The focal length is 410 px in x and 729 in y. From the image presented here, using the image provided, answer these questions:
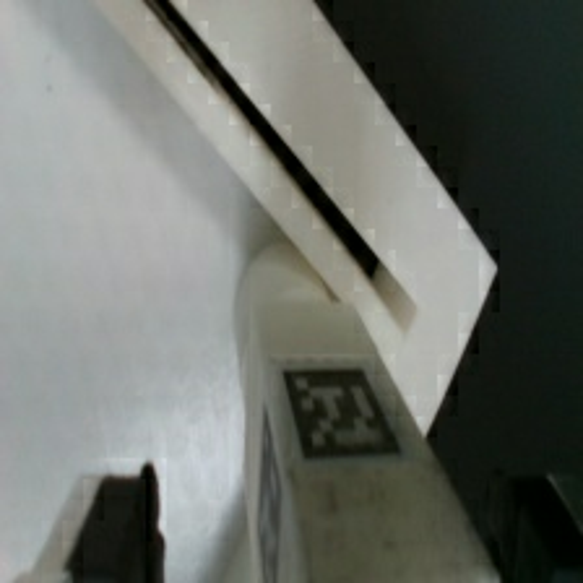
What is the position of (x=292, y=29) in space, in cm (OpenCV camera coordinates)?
(-0.1, -3.6, 10.2)

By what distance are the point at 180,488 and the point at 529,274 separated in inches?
5.79

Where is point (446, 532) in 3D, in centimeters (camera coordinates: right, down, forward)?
(2.5, 2.3, 6.8)

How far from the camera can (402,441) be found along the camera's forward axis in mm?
82

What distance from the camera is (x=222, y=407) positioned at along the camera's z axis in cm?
15.2

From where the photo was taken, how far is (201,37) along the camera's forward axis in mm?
100

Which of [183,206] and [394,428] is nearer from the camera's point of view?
[394,428]

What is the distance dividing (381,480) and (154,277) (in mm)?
91

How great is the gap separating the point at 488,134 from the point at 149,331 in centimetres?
12.8

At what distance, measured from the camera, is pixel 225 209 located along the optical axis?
0.14 metres

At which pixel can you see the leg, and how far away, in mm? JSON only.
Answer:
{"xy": [339, 430], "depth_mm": 82}

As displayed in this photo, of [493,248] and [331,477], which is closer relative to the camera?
[331,477]

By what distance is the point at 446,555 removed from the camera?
2.56 inches

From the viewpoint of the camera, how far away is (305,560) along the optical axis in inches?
2.47

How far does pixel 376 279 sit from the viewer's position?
0.13 meters

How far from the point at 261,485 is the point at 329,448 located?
16 mm

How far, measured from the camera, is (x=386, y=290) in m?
0.13
